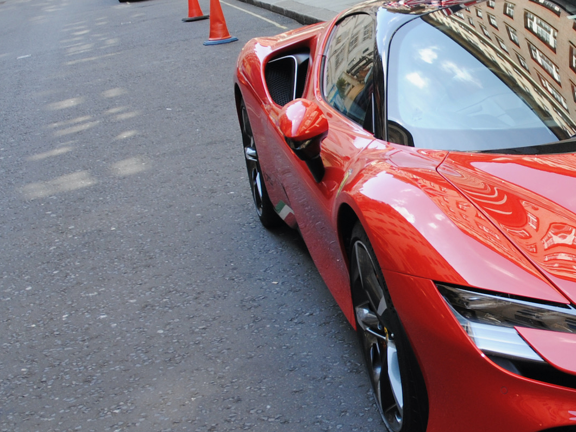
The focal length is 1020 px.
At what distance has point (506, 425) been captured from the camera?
2274mm

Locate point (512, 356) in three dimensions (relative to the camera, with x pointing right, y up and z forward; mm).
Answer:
(501, -314, 2238)

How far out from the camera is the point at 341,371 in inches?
149

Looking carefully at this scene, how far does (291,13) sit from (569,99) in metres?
13.1

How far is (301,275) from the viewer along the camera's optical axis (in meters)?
4.85

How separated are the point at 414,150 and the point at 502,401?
1069 millimetres

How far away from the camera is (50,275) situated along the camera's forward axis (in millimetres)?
5561

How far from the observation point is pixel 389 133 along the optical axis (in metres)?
3.32

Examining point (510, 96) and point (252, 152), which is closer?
point (510, 96)

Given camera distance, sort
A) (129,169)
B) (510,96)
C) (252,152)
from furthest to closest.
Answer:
(129,169) > (252,152) > (510,96)

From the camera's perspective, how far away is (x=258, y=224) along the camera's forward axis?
578 centimetres

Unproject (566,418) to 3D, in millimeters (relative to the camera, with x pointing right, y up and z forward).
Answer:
(602, -439, 2147)

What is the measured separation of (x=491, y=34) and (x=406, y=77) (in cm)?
33

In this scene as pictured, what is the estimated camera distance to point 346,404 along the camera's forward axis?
3513 mm

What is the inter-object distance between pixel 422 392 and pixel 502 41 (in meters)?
1.32

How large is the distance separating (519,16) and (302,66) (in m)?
1.67

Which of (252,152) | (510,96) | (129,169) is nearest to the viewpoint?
(510,96)

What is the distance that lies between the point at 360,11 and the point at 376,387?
176 centimetres

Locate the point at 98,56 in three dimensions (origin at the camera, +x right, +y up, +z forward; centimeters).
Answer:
(-264, 225, 1511)

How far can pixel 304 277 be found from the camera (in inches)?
190

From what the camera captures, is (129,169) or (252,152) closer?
(252,152)

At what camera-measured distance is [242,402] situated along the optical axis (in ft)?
12.2
